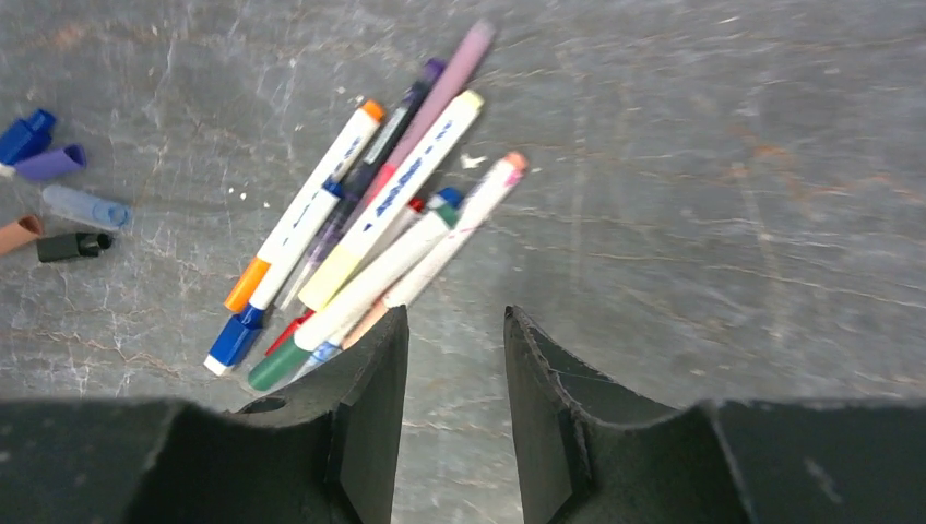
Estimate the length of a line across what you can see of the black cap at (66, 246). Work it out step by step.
Actual size ≈ 3.6 cm
Opposite edges: (37, 250), (111, 242)
Apparent size = √((111 − 37)² + (250 − 242)²) = 74 px
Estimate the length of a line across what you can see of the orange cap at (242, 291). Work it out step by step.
Actual size ≈ 2.9 cm
Opposite edges: (231, 310), (262, 260)
Apparent size = √((262 − 231)² + (310 − 260)²) = 59 px
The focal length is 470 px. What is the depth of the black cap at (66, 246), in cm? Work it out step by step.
Depth = focal length × actual size / apparent size = 470 × 3.6 / 74 = 22.9 cm
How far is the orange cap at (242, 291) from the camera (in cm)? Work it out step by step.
Depth = focal length × actual size / apparent size = 470 × 2.9 / 59 = 23.1 cm
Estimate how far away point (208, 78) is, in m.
0.244
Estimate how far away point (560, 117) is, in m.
0.223
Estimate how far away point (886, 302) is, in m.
0.207
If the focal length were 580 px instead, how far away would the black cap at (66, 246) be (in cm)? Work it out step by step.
Depth = focal length × actual size / apparent size = 580 × 3.6 / 74 = 28.2 cm
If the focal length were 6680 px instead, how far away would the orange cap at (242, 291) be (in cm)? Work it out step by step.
Depth = focal length × actual size / apparent size = 6680 × 2.9 / 59 = 328.3 cm
